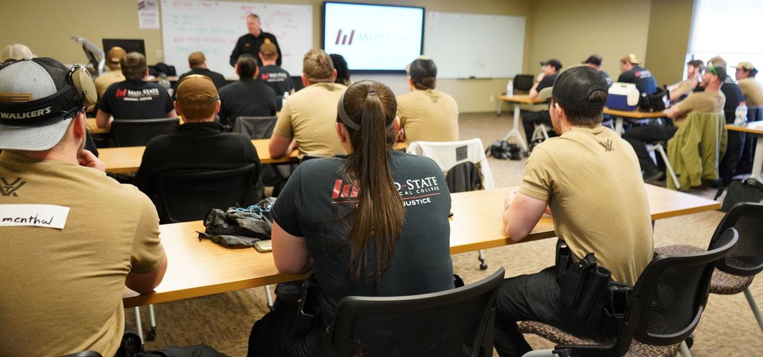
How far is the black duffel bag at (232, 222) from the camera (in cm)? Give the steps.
Edge pixels: (198, 236), (272, 220)
Physical size ≈ 24.8 cm
Apparent size = √((272 - 198)² + (236 - 220)²) = 76 px
Focal length ≈ 550 px
Depth = focal length · physical size / apparent size = 550 · 24.8 / 76 = 179.5 cm
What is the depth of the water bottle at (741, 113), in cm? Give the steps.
Edge pixels: (743, 101), (739, 125)
Physical size ≈ 22.6 cm
Apparent size = √((743 - 739)² + (125 - 101)²) = 24 px
Depth = focal length · physical size / apparent size = 550 · 22.6 / 24 = 517.9 cm
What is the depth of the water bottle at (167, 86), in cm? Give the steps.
Edge pixels: (159, 76), (173, 92)
Physical size ≈ 21.1 cm
Apparent size = √((173 - 159)² + (92 - 76)²) = 21 px
Depth = focal length · physical size / apparent size = 550 · 21.1 / 21 = 552.6 cm
